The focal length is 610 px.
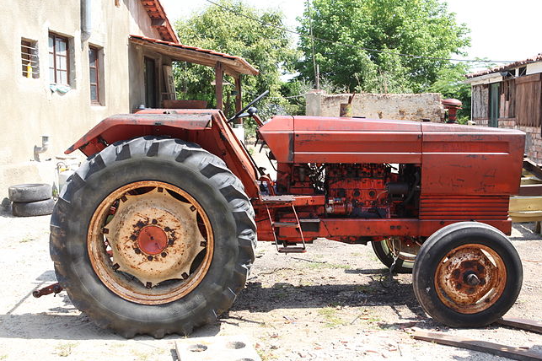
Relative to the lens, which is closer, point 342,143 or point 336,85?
point 342,143

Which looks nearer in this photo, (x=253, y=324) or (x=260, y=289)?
(x=253, y=324)

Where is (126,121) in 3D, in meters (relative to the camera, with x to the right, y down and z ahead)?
(-1.00, -0.41, 4.24)

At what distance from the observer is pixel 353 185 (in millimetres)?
4945

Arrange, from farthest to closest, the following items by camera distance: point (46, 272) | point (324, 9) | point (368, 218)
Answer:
1. point (324, 9)
2. point (46, 272)
3. point (368, 218)

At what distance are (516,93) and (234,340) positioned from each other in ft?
47.0

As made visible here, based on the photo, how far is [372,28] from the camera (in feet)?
127

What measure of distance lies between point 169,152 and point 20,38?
6.95 metres

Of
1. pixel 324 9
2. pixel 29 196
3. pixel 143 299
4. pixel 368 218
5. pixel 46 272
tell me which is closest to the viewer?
pixel 143 299

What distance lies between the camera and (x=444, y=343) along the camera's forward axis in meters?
4.03

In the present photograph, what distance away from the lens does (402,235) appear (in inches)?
195

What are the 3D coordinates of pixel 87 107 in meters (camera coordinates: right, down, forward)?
(-3.72, -1.48, 12.34)

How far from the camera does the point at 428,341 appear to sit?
4091 mm

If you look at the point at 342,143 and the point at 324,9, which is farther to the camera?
the point at 324,9

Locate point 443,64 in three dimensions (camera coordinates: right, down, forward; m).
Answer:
(11.07, -7.43, 39.61)

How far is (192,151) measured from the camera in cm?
413

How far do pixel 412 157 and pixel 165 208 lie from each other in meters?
1.92

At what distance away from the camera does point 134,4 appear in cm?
1593

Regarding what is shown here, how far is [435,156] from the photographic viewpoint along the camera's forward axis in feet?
15.6

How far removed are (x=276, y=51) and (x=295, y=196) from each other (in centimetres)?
2919

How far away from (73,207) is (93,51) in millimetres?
10053

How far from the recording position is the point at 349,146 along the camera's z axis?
4742 millimetres

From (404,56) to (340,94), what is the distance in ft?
71.4
